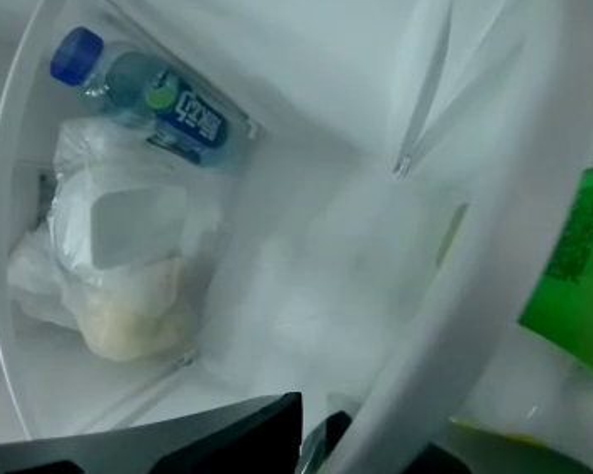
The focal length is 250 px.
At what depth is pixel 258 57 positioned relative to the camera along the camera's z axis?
0.164m

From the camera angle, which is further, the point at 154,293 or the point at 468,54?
the point at 154,293

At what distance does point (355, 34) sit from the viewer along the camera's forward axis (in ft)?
0.357

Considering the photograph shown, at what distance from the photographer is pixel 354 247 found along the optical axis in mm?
312

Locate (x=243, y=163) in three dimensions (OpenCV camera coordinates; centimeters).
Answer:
(-7.3, -10.2, 34.9)

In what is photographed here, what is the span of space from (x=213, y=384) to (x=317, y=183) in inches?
13.76

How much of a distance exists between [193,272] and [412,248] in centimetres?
29.4

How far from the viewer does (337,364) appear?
1.056ft

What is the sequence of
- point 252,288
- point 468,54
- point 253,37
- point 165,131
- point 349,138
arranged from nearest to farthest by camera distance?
point 468,54, point 253,37, point 165,131, point 349,138, point 252,288

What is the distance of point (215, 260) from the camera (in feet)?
1.226

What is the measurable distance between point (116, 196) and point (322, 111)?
0.620ft

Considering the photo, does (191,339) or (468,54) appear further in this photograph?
(191,339)

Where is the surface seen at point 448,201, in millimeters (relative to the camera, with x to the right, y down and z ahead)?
(178, -45, 272)

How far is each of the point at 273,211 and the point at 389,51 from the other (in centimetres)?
25.3

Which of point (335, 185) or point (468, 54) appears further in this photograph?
point (335, 185)

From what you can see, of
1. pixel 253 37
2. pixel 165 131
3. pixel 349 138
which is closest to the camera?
pixel 253 37

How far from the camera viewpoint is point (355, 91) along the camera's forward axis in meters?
0.163

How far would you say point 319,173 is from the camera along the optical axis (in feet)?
1.062

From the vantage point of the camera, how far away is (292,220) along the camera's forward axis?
0.337 metres

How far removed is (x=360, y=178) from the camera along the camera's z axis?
307 millimetres

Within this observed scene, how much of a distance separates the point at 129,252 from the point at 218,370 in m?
0.268

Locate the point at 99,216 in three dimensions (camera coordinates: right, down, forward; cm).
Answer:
(-15.5, -1.9, 17.7)

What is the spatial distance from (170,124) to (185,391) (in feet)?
1.171
